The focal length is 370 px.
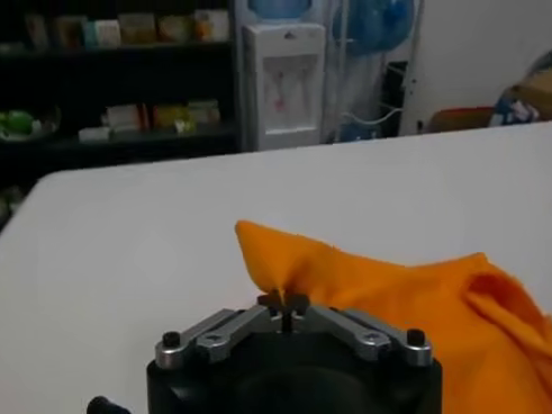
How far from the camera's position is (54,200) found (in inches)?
19.98

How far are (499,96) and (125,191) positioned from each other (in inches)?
95.65

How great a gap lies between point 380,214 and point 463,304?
0.173 m

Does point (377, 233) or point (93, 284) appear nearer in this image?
point (93, 284)

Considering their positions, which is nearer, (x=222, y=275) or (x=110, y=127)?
(x=222, y=275)

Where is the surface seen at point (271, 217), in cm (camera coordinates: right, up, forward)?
(-0.6, -1.3, 46.2)

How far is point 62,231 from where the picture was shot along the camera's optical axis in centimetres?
44.5

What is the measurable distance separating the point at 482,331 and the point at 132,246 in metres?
0.353

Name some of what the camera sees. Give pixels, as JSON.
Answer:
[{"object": "orange T-shirt", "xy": [407, 305]}]

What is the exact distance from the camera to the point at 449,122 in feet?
7.176

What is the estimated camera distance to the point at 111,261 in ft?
1.290

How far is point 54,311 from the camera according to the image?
1.095 feet

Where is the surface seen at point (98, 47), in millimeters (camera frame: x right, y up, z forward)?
(-729, 651, 1485)

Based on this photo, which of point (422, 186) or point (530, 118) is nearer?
point (422, 186)

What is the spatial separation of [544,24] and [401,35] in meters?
1.179

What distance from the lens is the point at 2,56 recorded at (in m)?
1.376

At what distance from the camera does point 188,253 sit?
0.405 meters

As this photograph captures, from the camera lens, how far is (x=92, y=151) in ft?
5.756
